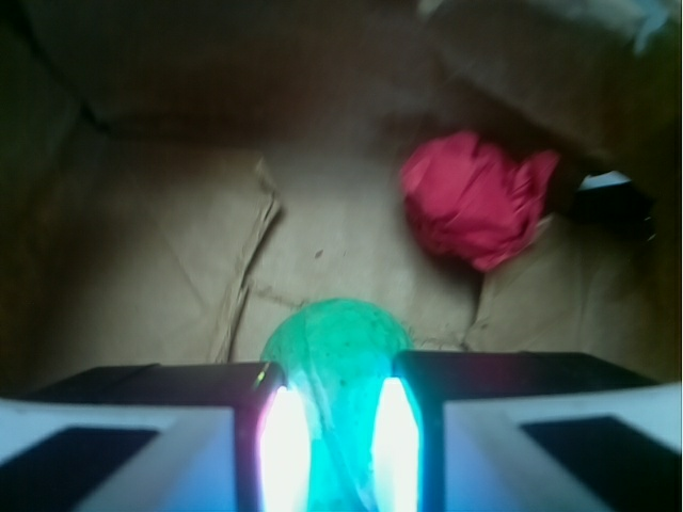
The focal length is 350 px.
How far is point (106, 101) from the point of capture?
14.7 centimetres

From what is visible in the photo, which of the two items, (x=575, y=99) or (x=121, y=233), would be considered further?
(x=121, y=233)

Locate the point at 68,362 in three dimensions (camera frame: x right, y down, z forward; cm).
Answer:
(-11.0, 4.3, 14.4)

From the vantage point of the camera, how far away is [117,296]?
0.15 m

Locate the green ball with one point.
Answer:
(336,342)

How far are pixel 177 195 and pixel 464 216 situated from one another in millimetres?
126

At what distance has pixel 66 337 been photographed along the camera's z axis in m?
0.15

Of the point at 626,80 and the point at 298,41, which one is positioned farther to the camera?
the point at 298,41

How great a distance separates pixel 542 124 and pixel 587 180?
5.8 cm

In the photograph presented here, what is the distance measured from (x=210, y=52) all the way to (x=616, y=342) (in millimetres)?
209

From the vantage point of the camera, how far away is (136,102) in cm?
15.3

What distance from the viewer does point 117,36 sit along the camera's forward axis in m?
0.12

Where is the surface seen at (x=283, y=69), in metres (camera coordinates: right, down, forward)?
(-0.017, -0.080, 0.145)

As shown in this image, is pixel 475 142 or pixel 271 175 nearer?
pixel 475 142

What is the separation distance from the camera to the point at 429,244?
0.497 feet

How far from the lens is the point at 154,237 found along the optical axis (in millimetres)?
159

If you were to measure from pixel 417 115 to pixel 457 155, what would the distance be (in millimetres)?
48

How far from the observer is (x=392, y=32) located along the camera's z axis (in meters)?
0.13
